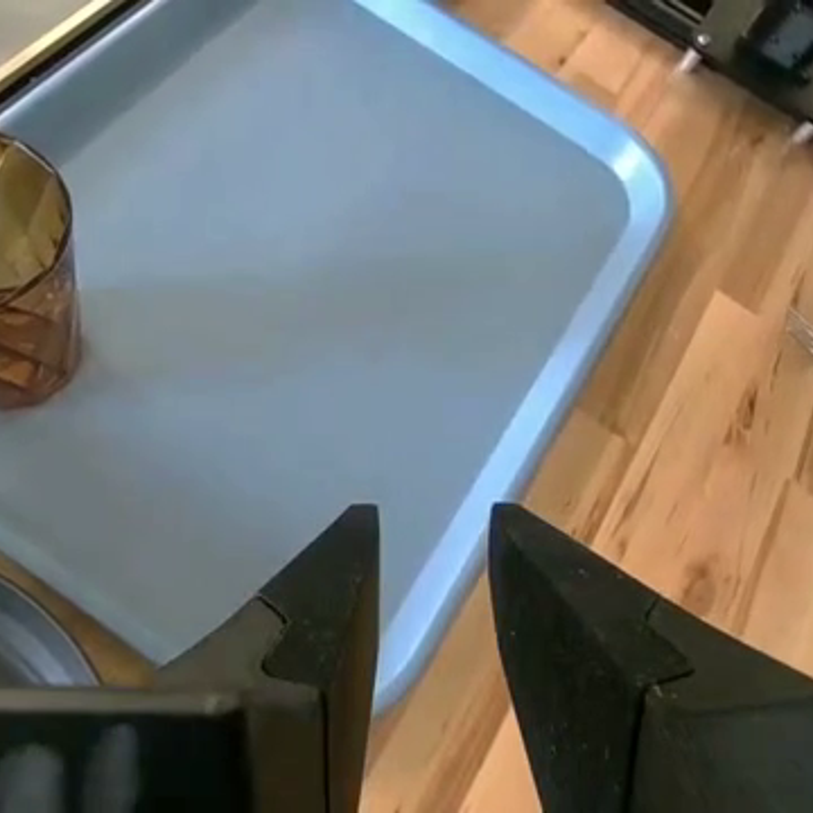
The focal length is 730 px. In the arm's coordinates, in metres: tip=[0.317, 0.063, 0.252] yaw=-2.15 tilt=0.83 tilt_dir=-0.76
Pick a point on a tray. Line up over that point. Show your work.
Tray: at (373, 215)
Spot straight below the gripper: (290, 698)
Gap right in the image ≈ 0.035 m
Gap up in the image ≈ 0.282 m
Image right, in the arm's axes = (cos(yaw), sin(yaw)) = (cos(-2.15), sin(-2.15)) = (-0.547, -0.837)
Image up, in the arm's axes = (-sin(yaw), cos(yaw)) = (0.837, -0.547)
Move = gap right × image right + gap up × image up = 0.035 × (-0.547, -0.837) + 0.282 × (0.837, -0.547) = (0.217, -0.184) m
New position = tip + move = (0.317, 0.063) + (0.217, -0.184) = (0.534, -0.121) m
Distance to move = √(0.217² + (-0.184)²) = 0.285 m
Lined up already (within 0.02 m)? 0.285 ≥ 0.02, so no
